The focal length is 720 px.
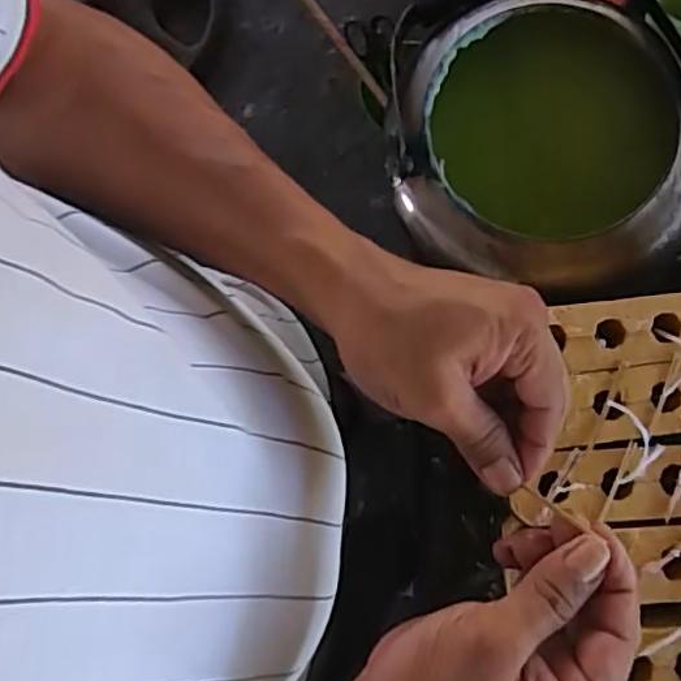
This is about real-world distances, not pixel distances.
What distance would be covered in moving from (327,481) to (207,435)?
9.0 cm

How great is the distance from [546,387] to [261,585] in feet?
0.477

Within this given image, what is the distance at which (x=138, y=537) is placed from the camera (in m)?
0.273

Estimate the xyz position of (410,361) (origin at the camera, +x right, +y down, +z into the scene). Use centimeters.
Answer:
(3.2, 0.8, 30.4)

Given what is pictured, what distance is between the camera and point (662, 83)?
50.2cm

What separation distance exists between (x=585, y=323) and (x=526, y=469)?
14.6 cm

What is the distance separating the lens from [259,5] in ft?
4.972

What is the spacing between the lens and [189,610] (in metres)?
0.294

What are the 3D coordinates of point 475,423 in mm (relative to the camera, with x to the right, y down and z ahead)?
(61, 35, 312)

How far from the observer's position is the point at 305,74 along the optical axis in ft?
5.010

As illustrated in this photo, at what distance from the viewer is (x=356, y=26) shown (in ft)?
4.240

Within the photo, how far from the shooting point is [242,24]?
1.536 meters

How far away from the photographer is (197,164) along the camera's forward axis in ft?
1.174

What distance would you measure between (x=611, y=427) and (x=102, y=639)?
289 mm

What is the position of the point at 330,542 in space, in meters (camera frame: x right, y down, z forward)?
(0.000, 0.099, 0.377)

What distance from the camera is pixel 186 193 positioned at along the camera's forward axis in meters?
0.364

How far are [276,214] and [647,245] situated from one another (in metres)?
0.281
